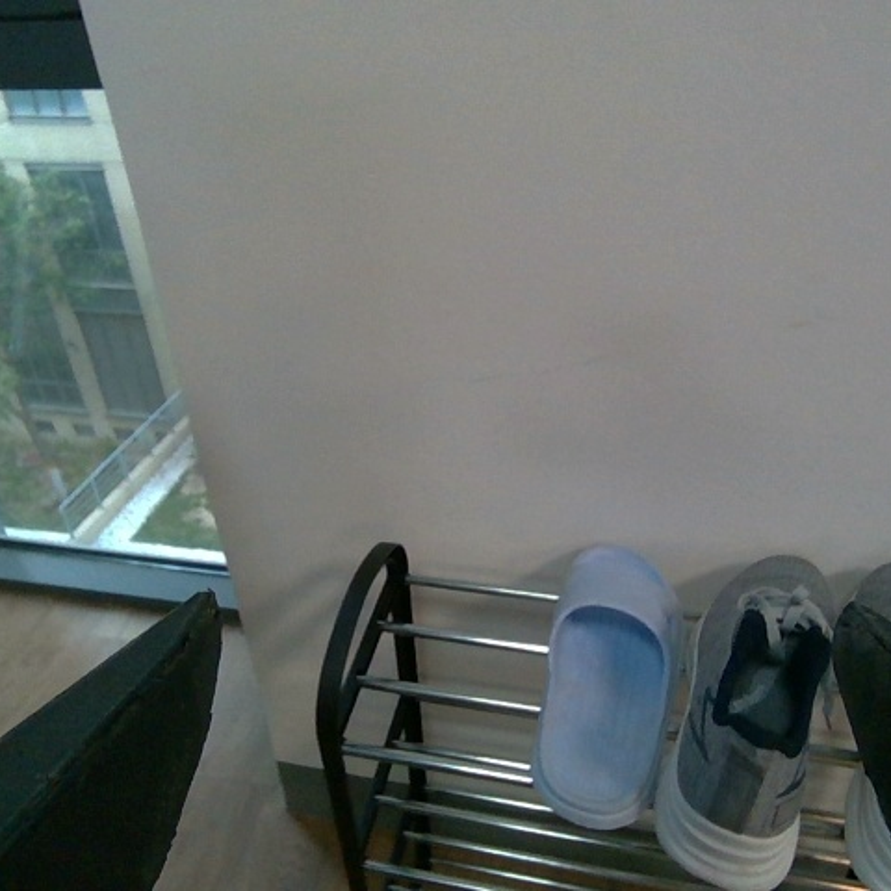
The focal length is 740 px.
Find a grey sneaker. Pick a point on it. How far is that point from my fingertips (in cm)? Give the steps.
Where the fingertips would meet: at (526, 620), depth ≈ 10.0 cm
Grey sneaker: at (734, 778), depth ≈ 39.0 cm
Ahead = object depth - fingertip depth = 39.0 - 10.0 = 29.0 cm
Right of the fingertips ≈ 13.3 cm
Down from the fingertips ≈ 15.0 cm
Straight-line distance = sqrt(ahead^2 + right^2 + down^2) = sqrt(29.0^2 + 13.3^2 + 15.0^2) = 35.3 cm
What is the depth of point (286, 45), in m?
0.470
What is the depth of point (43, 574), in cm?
142.2
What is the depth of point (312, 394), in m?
0.614
